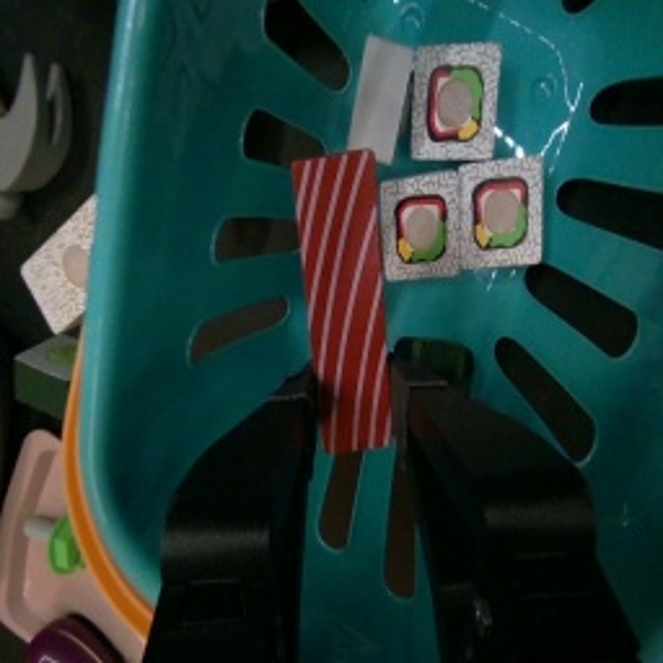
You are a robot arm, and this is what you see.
Edge to edge, how wide is the red-and-white striped salmon strip, in centimetres? Roughly is fine. -> 2 cm
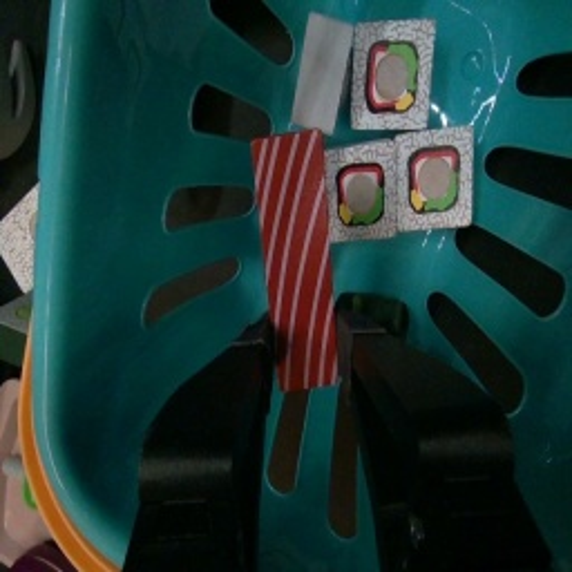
Edge to edge, how wide is the salmon, in centimetres? Roughly is fine. -> 2 cm
